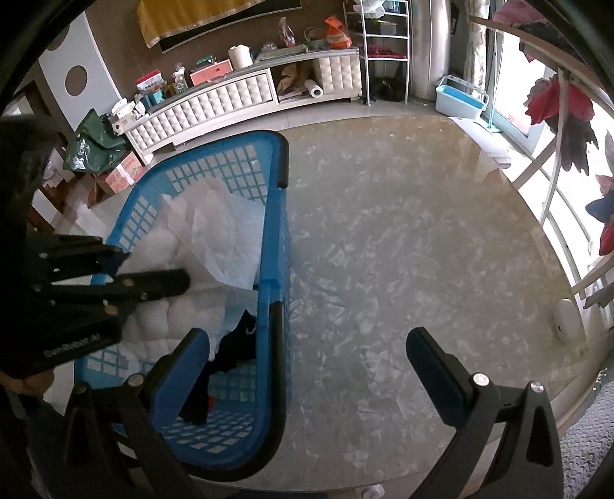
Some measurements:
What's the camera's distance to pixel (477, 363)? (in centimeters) 18cm
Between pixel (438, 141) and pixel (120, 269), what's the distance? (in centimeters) 51cm
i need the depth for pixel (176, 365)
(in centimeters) 7cm
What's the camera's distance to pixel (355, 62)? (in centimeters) 110cm
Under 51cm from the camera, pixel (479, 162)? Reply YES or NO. YES
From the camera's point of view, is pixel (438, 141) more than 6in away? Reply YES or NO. YES
